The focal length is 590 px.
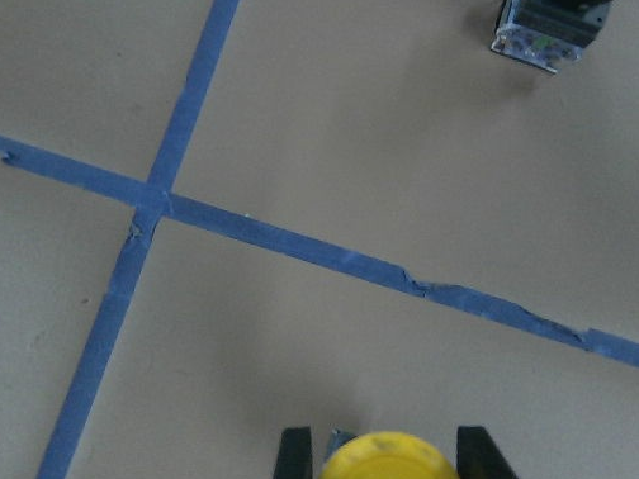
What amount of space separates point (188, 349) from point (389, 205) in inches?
3.88

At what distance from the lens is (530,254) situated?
0.246m

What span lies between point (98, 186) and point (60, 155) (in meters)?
0.019

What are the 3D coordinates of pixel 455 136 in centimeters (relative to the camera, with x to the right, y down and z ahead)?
(5.8, -4.4, 25.0)

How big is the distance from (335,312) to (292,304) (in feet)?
0.057

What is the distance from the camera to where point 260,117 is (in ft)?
0.799

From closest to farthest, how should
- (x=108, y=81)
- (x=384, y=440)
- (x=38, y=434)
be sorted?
(x=384, y=440), (x=38, y=434), (x=108, y=81)

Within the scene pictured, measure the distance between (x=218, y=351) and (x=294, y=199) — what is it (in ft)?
0.221

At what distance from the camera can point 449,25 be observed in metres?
0.257

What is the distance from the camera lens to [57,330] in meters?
0.225

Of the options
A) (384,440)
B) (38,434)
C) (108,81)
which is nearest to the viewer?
(384,440)

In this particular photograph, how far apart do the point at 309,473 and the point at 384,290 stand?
111mm

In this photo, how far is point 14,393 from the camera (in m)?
0.221

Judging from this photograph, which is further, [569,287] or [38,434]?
[569,287]

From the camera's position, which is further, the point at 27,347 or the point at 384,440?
the point at 27,347

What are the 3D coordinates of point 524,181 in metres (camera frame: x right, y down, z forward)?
(0.088, -0.025, 0.250)

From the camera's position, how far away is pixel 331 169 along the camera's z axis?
24.3 cm

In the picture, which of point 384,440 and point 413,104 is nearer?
point 384,440

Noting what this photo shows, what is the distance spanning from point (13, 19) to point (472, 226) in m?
0.203

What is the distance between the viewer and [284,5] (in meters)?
0.251

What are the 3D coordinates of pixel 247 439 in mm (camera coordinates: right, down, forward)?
(-27, 77, 226)

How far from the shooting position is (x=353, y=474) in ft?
0.450

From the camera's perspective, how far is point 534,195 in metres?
0.249
